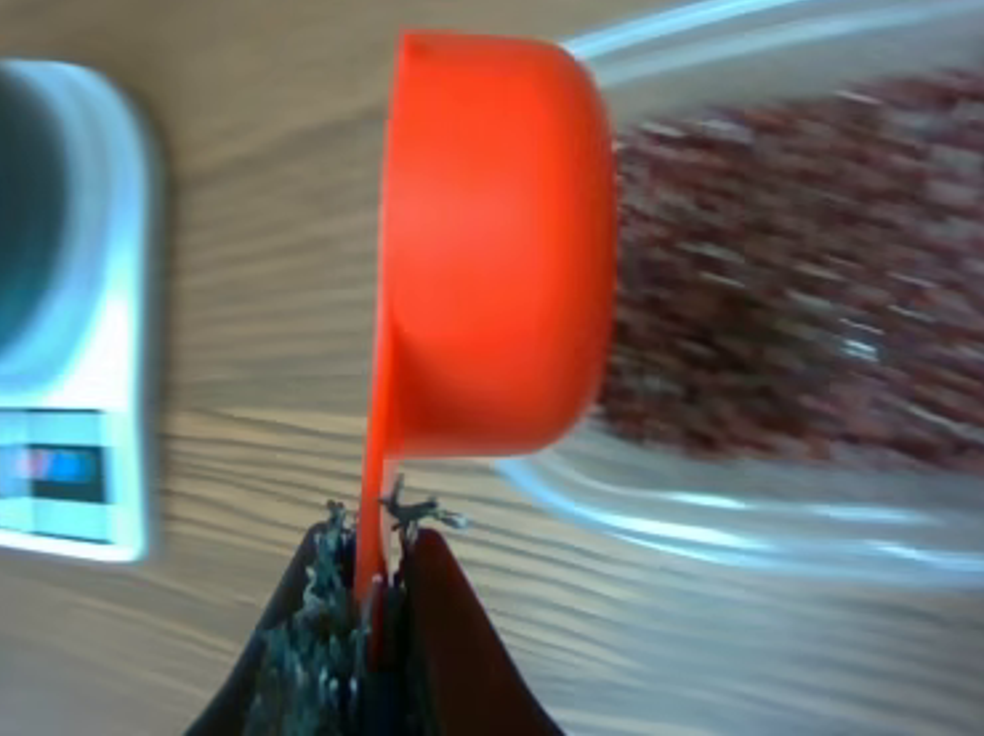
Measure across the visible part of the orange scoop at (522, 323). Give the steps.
Physical size ≈ 2.9 cm
Opposite edges: (379, 313), (607, 329)
Apparent size = √((607 - 379)² + (329 - 313)²) = 229 px
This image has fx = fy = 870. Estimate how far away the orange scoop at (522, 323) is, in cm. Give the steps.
Distance from the camera = focal length × physical size / apparent size = 870 × 2.9 / 229 = 11.0 cm
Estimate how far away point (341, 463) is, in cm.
31.3
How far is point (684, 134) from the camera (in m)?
0.22
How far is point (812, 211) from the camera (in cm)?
21.0
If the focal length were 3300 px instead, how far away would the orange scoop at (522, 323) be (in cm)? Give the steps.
Distance from the camera = focal length × physical size / apparent size = 3300 × 2.9 / 229 = 41.8 cm
